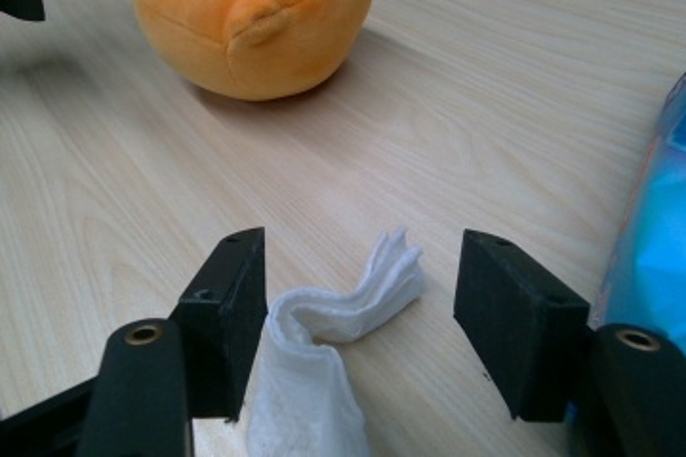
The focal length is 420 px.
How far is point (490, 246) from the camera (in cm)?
9.0
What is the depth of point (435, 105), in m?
0.245
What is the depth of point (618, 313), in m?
0.111
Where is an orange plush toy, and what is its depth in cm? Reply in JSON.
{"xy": [256, 50], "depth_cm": 20.9}
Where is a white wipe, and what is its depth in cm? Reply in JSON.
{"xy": [305, 417], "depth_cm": 13.9}
